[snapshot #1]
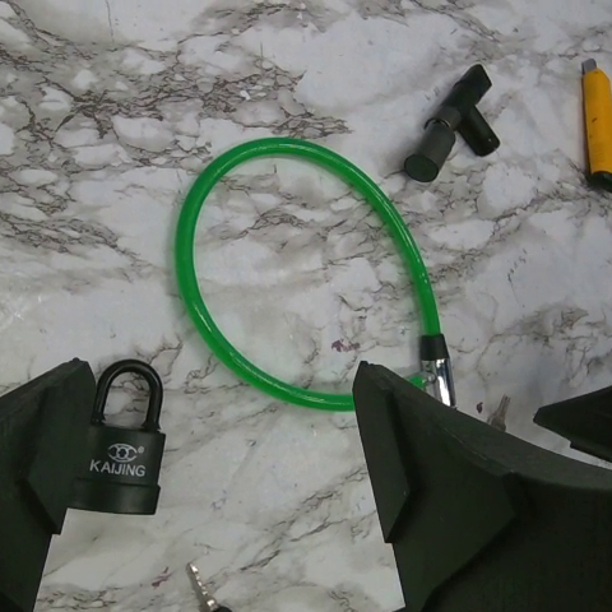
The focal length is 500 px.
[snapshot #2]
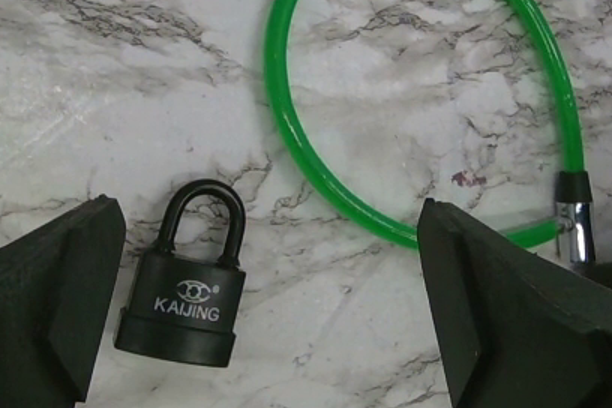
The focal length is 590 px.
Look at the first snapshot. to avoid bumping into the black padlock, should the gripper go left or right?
Right

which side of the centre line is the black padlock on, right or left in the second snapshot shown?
Left

